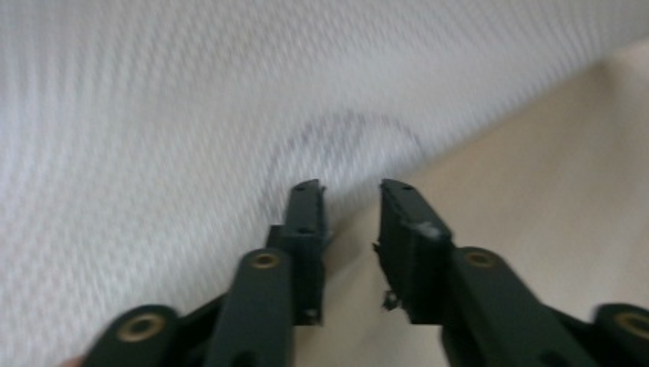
Out of point (x=216, y=178) and point (x=536, y=113), which is closer in?
=> point (x=216, y=178)
distance point (x=329, y=308) and the cloth @ (x=152, y=115)
In inches, please.
=> 3.9
Which one is closer up, the bare table @ (x=551, y=153) or point (x=340, y=224)?
=> point (x=340, y=224)
Figure out the depth difference between the cloth @ (x=152, y=115) and the closer point (x=329, y=308)
In inches, please.
=> 1.2
Where along the depth axis is point (x=257, y=251), counting from the camera in inches?
=> 2.9
Could you estimate how far point (x=639, y=210) is from the camera in inches?
=> 5.4
Distance from camera to point (x=107, y=254): does it exceed 10 inches? Return a boolean.
=> False
Now find how far point (x=107, y=254) is from the bare table @ (x=551, y=153). In inches, please.
=> 7.0
